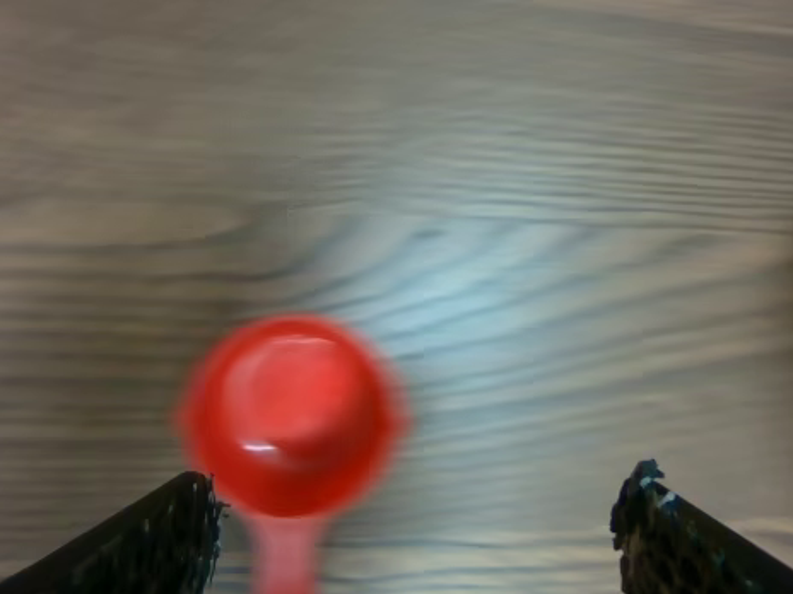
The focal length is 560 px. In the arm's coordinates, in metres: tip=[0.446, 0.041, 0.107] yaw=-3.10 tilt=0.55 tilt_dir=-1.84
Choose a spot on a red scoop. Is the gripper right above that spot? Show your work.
Red scoop: pixel (293, 408)
Where the gripper would land: (375, 430)
Error right in the image ≈ -0.027 m
Error up in the image ≈ 0.004 m
Image right, in the arm's axes = (cos(yaw), sin(yaw)) = (cos(-3.10), sin(-3.10)) = (-0.999, -0.042)
Image up, in the arm's axes = (-sin(yaw), cos(yaw)) = (0.042, -0.999)
Move = error right × image right + error up × image up = -0.027 × (-0.999, -0.042) + 0.004 × (0.042, -0.999) = (0.027, -0.003) m
Target = tip + move = (0.446, 0.041) + (0.027, -0.003) = (0.473, 0.038) m
Length of the move = √(0.027² + (-0.003)²) = 0.027 m
Lined up (within 0.02 m)? 0.027 ≥ 0.02, so no
